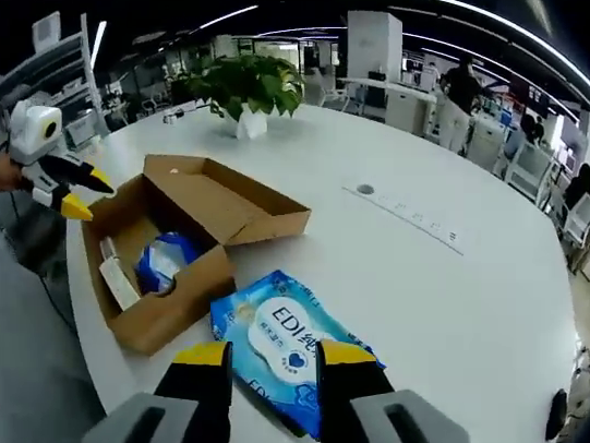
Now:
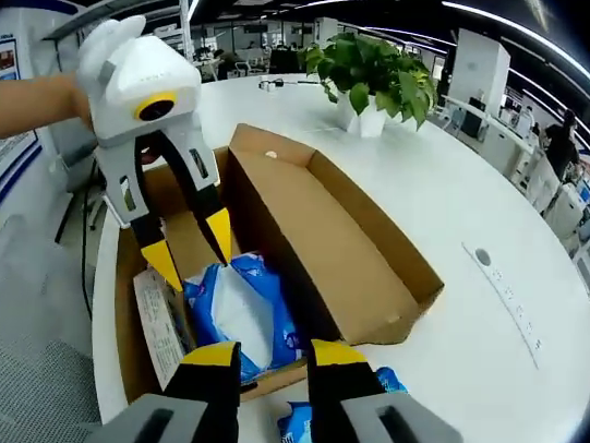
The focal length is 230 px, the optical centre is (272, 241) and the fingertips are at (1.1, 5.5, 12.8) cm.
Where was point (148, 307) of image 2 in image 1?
[111, 276]
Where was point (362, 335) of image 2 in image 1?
[230, 237]
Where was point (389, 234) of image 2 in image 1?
[261, 192]
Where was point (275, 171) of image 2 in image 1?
[179, 181]
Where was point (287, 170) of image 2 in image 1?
[188, 178]
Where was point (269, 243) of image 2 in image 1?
[180, 222]
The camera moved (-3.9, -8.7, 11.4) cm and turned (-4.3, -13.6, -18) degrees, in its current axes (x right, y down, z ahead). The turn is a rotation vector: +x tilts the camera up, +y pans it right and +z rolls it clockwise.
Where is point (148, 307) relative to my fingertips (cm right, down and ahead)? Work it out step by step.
In image 1: (111, 276)
Lens distortion: too large to triangulate
Estimated depth ~ 17.4 cm
Right of the camera ~ -10.8 cm
Down from the camera ~ 5.7 cm
From the fingertips = (right, down, depth) - fingertips = (-10.8, 5.7, 17.4) - (1.1, 5.5, 12.8) = (-11.9, 0.2, 4.6) cm
Would closing now pinch that exact spot? no
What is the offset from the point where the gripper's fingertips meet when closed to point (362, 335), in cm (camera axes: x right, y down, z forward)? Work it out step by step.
In image 1: (230, 237)
Lens distortion: too large to triangulate
Estimated depth ~ 14.2 cm
Right of the camera ~ 6.3 cm
Down from the camera ~ 6.6 cm
From the fingertips = (right, down, depth) - fingertips = (6.3, 6.6, 14.2) - (1.1, 5.5, 12.8) = (5.2, 1.1, 1.4) cm
Would closing now pinch that exact spot? no
